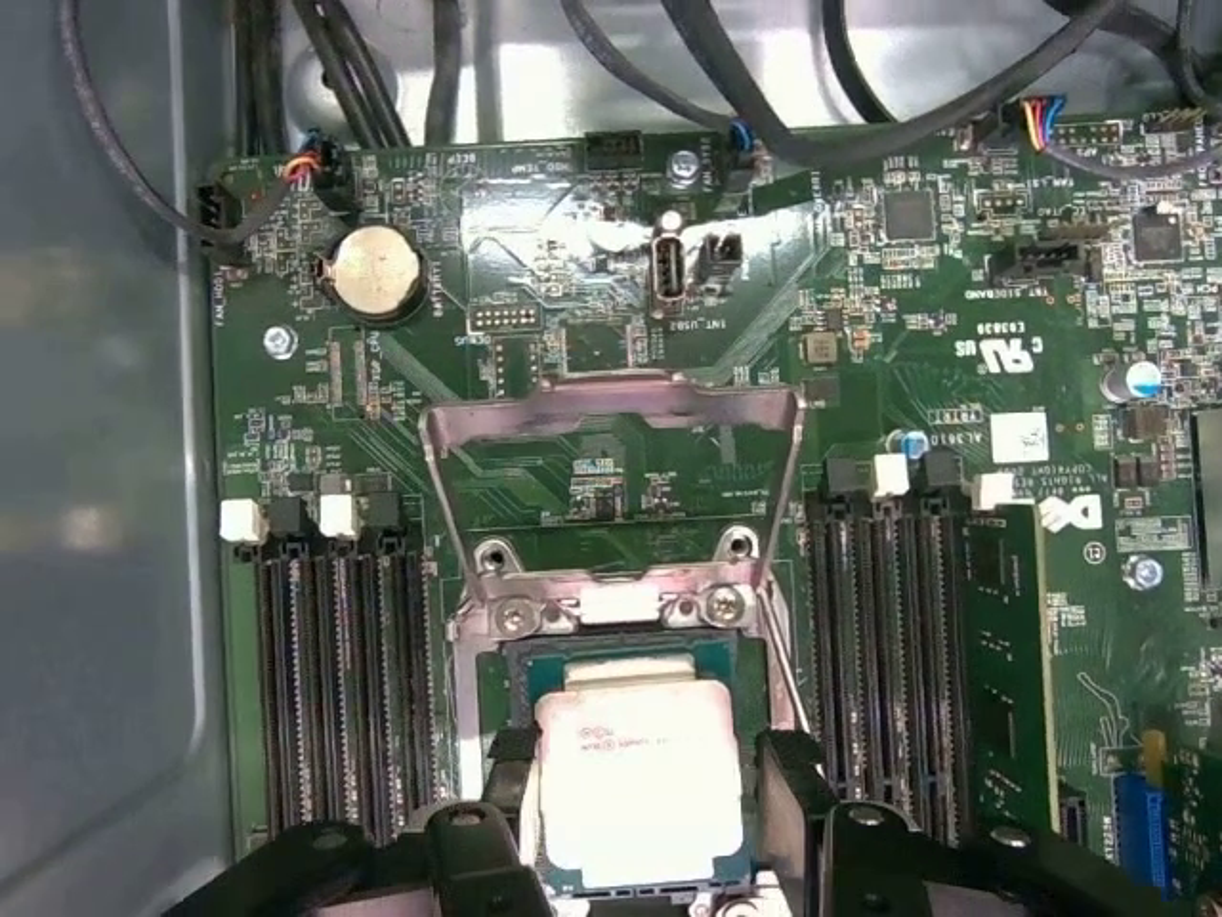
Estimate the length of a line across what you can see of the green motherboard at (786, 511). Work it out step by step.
Real span ~ 21.3 cm
Edge pixels: (260, 511), (1207, 511)
Span in the image = 1207 - 260 = 947 px
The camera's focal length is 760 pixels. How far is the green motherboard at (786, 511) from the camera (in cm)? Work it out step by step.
Distance from the camera = focal length * real span / span in the image = 760 * 21.3 / 947 = 17.1 cm
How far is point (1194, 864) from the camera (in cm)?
15.5
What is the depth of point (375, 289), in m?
0.169
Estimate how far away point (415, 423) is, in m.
0.174
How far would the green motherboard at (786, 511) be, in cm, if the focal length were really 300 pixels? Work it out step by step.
Distance from the camera = focal length * real span / span in the image = 300 * 21.3 / 947 = 6.7 cm
